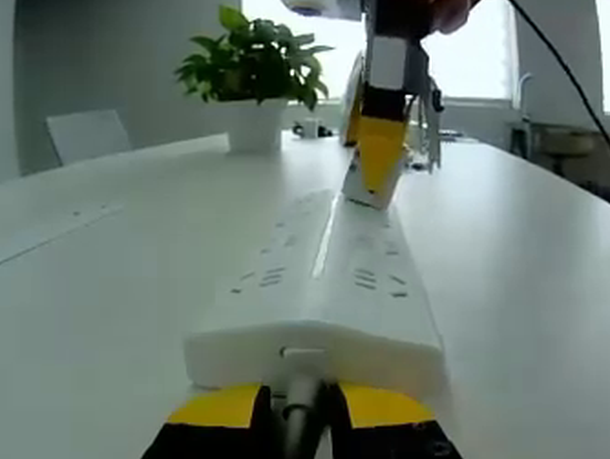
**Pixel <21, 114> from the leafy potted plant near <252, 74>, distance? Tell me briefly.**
Estimated: 10.5 feet.

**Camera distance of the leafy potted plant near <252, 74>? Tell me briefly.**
I'd estimate 2.9 feet.

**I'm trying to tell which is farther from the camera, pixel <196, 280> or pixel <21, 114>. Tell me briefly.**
Pixel <21, 114> is more distant.

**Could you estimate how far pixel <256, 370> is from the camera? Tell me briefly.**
Depth: 0.4 feet.

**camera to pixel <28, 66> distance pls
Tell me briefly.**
Looks like 8.5 feet.

